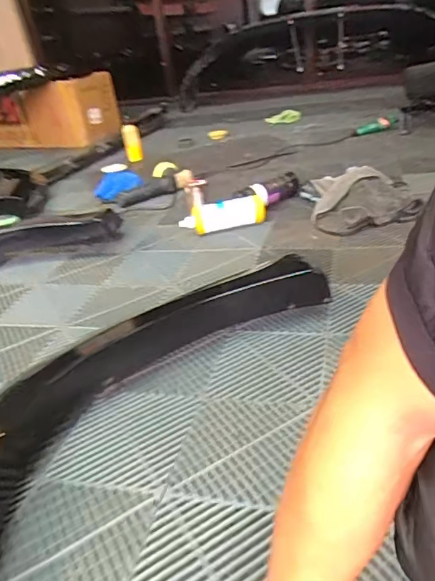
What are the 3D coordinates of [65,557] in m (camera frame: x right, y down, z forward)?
(-0.191, 0.336, 0.572)

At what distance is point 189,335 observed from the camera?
2.900 feet

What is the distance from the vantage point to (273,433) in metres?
0.699

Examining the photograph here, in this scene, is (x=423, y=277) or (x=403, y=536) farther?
(x=403, y=536)

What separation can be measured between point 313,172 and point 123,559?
5.412 ft

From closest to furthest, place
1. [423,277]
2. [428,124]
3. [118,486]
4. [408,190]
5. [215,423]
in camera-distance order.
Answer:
[423,277], [118,486], [215,423], [408,190], [428,124]

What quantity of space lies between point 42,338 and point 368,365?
2.916 ft

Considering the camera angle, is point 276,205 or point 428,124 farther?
point 428,124

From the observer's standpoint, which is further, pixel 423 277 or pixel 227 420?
pixel 227 420

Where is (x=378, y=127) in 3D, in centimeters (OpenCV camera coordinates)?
(71.8, -71.9, 209.8)

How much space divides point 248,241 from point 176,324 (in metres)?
0.512

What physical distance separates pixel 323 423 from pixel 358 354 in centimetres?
4.9

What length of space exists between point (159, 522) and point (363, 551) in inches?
14.63

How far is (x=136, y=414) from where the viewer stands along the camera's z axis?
2.545ft

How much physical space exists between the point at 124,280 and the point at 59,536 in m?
0.699

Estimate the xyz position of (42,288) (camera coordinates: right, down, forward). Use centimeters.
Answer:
(-45.4, -0.3, 122.7)

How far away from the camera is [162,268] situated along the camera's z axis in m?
1.237

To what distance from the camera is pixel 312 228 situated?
1.317 metres

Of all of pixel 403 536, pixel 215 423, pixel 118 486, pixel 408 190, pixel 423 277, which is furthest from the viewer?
pixel 408 190

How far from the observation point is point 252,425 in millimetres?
723

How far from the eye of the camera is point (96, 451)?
0.722 metres

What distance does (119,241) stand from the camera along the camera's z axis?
1.422 metres

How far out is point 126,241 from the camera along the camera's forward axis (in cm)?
142.7
